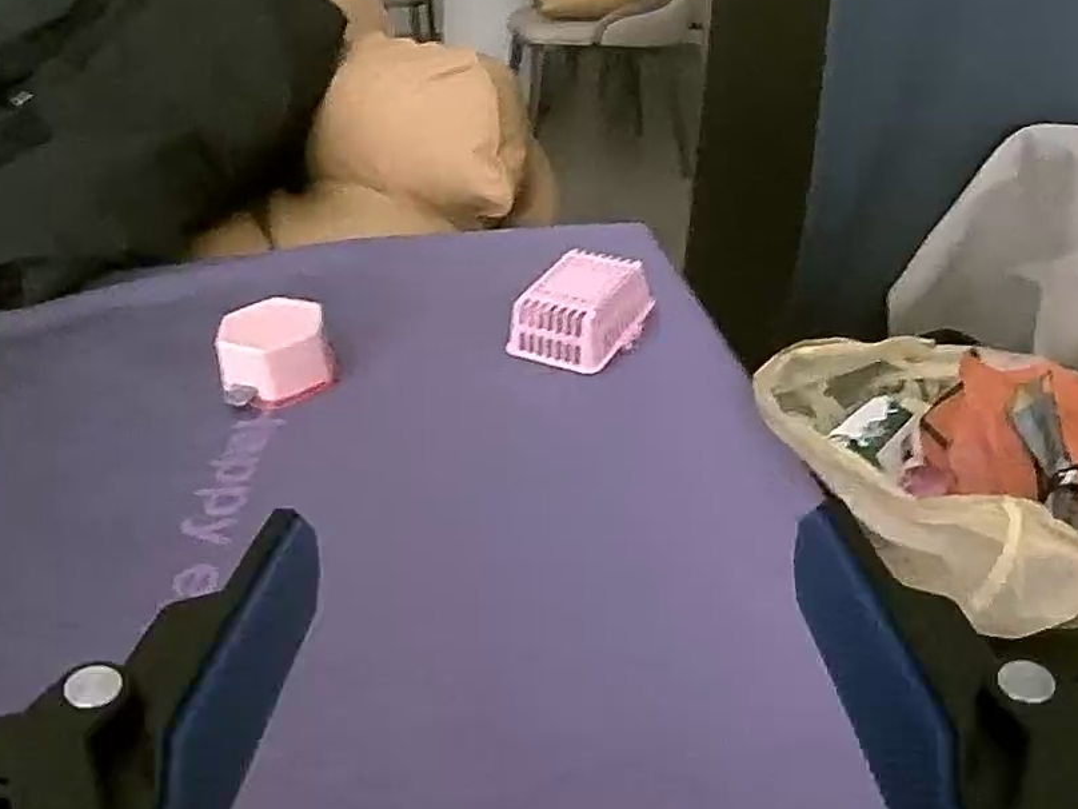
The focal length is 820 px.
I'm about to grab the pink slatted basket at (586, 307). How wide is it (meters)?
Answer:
0.073 m.
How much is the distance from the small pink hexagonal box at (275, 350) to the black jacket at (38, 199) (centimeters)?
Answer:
29.2 cm.
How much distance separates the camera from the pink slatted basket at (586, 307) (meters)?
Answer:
0.433 m.
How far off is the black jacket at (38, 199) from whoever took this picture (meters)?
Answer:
0.525 m.
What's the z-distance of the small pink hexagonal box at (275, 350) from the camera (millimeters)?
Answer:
406 mm.
